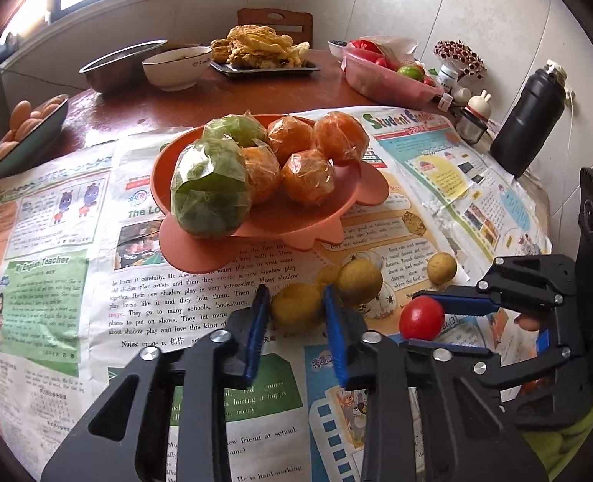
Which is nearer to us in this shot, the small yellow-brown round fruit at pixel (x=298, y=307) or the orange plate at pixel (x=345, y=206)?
small yellow-brown round fruit
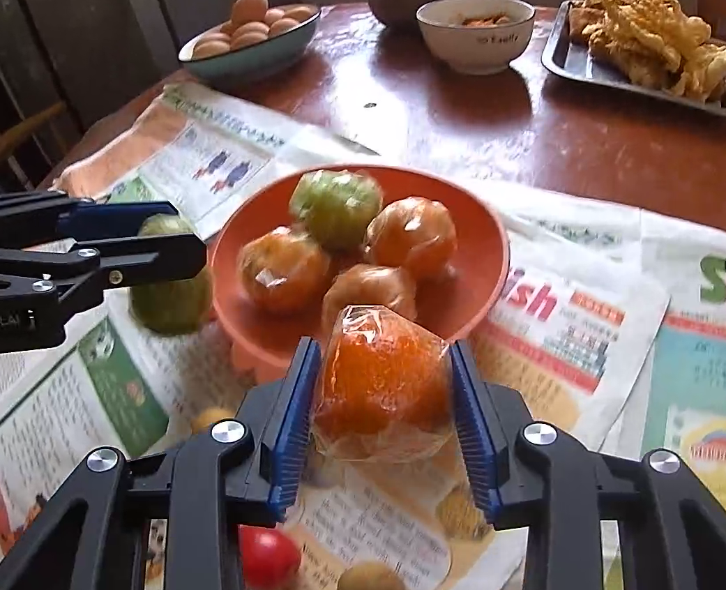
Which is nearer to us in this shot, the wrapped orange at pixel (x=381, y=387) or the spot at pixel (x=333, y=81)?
wrapped orange at pixel (x=381, y=387)
